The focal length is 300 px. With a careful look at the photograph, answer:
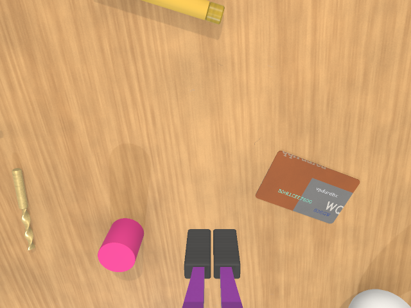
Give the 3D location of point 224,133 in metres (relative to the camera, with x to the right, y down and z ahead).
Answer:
(0.017, -0.019, 0.271)

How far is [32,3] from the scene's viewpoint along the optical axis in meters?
0.233

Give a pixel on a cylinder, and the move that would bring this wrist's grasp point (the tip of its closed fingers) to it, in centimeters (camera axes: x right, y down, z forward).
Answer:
[121, 245], offset (-8.0, 4.7, 13.8)

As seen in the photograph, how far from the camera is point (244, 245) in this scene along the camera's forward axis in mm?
320

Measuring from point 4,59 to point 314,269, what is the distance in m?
0.361

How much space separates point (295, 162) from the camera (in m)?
0.279

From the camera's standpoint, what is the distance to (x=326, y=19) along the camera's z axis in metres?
0.232

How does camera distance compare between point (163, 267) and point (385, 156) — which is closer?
point (385, 156)

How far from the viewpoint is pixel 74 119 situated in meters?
0.269

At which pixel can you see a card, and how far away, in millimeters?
(306, 187), 289 millimeters

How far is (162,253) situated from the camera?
327 millimetres

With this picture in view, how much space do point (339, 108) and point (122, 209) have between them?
22.6 centimetres

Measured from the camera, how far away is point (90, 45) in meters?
0.244

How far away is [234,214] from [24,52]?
0.236 metres

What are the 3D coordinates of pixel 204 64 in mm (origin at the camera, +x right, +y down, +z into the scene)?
(-1, -74, 248)

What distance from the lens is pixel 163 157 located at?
28.2cm

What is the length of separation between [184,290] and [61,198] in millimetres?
170

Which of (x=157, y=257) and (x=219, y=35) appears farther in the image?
(x=157, y=257)

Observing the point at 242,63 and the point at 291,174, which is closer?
the point at 242,63
